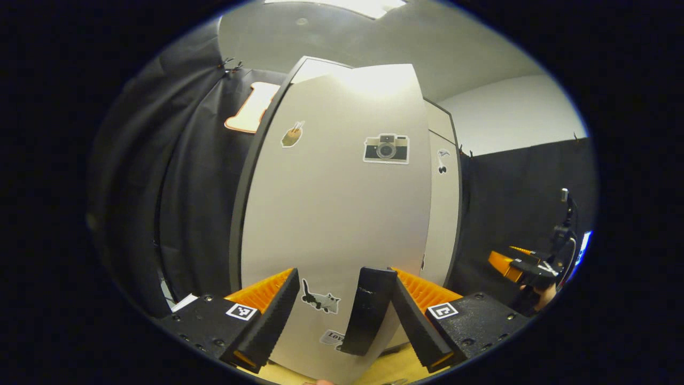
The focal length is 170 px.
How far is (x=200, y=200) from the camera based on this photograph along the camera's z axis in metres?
0.436

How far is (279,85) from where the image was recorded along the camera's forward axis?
1.797 ft

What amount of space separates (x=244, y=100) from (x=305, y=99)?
1.594 ft

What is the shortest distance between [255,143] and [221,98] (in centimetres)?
56.6

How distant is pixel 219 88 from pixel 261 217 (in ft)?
2.481

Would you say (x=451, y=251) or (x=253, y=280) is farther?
(x=451, y=251)

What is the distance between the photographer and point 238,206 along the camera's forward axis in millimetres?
223

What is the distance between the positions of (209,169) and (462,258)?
1.555 meters

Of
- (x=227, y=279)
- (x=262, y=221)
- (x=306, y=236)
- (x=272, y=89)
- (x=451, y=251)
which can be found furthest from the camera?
(x=272, y=89)

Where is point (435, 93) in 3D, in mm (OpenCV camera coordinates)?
(1122, -1385, 1474)

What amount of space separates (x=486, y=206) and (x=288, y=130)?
1.287 metres

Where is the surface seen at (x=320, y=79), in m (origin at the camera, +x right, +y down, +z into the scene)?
(-0.039, -0.243, 0.248)

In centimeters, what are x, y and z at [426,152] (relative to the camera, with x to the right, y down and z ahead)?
(8.9, -5.0, 15.9)

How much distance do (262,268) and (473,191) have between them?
1382 mm

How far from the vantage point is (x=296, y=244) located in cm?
18.9

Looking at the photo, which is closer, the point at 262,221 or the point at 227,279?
the point at 262,221

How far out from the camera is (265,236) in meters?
0.206

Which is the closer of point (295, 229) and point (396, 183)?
point (396, 183)

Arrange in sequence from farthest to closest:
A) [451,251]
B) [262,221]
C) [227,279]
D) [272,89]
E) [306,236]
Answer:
[272,89]
[227,279]
[451,251]
[262,221]
[306,236]

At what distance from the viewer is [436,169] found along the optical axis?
37.6 cm

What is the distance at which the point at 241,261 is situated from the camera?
0.693ft

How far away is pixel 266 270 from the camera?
19.5 cm

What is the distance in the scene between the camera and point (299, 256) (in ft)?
0.604
